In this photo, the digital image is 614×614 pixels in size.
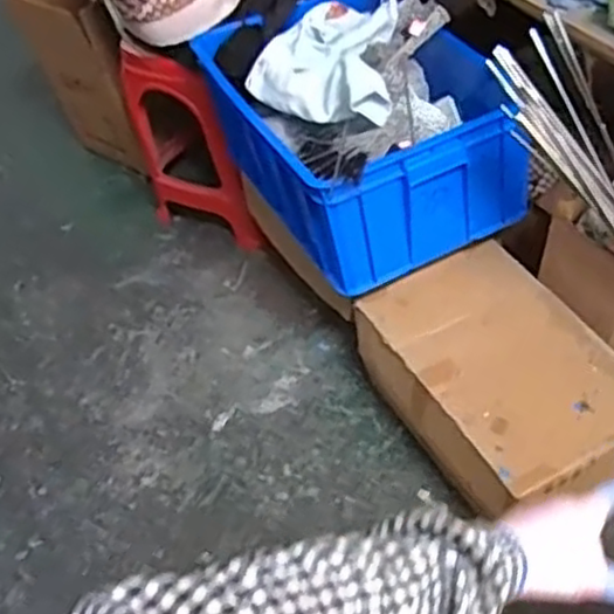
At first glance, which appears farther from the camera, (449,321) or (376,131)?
(449,321)

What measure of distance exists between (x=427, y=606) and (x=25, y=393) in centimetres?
143.8

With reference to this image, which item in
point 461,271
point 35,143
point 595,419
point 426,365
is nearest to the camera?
point 595,419

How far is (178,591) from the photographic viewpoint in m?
0.39

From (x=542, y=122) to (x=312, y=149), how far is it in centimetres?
35.1

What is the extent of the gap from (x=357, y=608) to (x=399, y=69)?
101.0cm

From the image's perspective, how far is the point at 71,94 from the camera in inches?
86.34

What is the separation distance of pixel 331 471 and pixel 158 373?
454 millimetres

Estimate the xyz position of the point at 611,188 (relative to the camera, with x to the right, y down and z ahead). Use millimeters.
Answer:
(445, -173, 1137)

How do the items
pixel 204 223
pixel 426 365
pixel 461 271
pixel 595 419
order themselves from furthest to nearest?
pixel 204 223, pixel 461 271, pixel 426 365, pixel 595 419

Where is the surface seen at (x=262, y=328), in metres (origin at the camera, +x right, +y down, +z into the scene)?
(-0.086, 0.049, 1.743)

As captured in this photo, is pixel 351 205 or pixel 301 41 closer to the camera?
pixel 351 205

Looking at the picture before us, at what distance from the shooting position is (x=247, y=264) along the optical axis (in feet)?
6.22

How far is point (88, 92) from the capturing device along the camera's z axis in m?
2.01

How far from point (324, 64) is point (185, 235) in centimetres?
75.4

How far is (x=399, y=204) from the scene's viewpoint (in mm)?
1278

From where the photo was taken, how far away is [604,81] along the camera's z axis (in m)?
1.43

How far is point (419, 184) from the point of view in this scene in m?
1.26

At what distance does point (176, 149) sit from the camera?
6.588 ft

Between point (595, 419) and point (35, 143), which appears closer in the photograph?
point (595, 419)

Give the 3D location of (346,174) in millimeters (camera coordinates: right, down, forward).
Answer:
(64, -190, 1202)

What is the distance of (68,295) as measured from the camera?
1.92 m

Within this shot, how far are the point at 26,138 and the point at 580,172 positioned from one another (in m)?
1.60
